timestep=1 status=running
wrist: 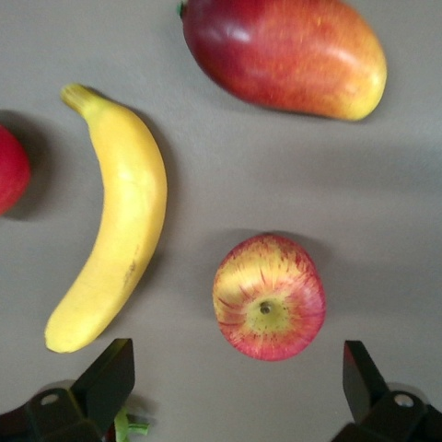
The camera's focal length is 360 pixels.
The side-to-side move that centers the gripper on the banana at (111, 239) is eight centimetres to the left.
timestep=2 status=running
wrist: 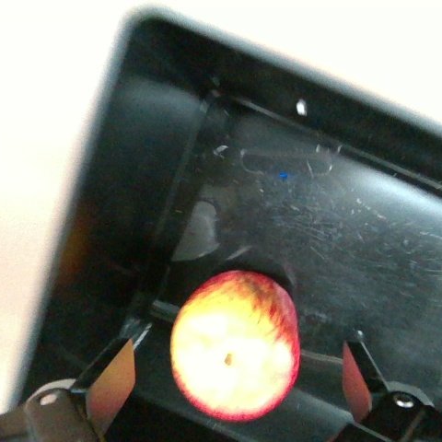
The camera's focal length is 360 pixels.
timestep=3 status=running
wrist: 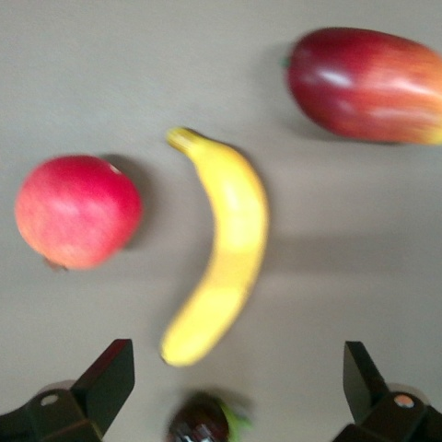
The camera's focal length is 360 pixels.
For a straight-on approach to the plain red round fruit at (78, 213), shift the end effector eleven centimetres to the left and six centimetres up.
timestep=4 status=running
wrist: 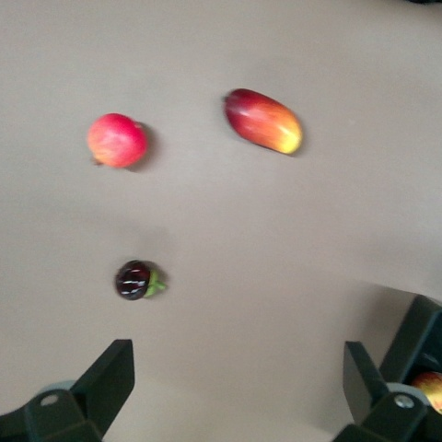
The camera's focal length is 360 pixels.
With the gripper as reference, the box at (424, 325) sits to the right.
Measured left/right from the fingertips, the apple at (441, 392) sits twenty-five centimetres to the right.
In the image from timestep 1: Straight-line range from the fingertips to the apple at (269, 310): five centimetres.
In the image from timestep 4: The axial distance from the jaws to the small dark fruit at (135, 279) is thirty-seven centimetres.
